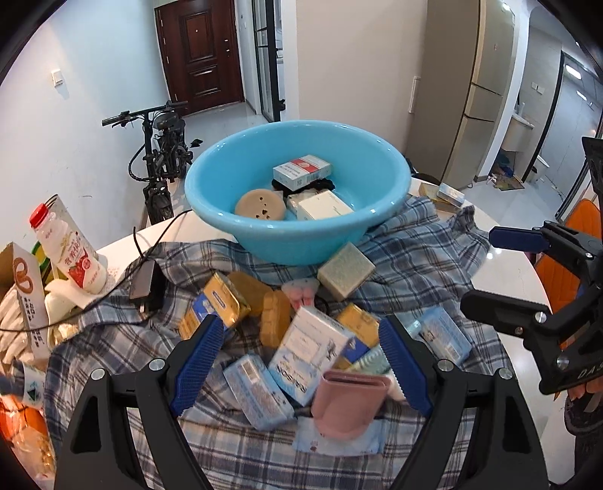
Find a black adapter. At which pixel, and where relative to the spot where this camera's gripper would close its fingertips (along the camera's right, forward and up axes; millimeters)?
(145, 283), offset (-213, 133, -4)

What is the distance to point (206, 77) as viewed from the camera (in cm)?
259.6

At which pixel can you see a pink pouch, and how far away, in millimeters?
(351, 403), 163 millimeters

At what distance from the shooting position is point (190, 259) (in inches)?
11.59

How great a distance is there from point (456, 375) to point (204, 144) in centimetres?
273.0

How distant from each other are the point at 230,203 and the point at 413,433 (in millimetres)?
408

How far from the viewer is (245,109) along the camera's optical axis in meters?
2.906

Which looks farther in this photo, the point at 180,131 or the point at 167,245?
the point at 180,131

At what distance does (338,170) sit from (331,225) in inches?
9.54

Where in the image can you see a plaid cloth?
(415,245)

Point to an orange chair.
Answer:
(585,216)

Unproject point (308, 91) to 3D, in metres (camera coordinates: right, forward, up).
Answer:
(0.039, 1.156, 0.993)

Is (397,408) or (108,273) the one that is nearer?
(397,408)

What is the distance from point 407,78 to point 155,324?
6.340 ft

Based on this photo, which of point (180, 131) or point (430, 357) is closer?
point (430, 357)

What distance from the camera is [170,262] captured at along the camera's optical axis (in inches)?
11.34

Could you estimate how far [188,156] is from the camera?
152.0 cm

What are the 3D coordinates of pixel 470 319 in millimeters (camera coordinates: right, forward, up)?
(93, 99, -36)

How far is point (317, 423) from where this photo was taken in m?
0.176

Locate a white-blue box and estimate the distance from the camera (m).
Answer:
(313, 347), 0.195 m

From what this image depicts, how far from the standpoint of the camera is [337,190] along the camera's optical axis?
407 millimetres

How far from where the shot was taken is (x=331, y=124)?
36.7 centimetres

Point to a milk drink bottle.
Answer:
[72,253]
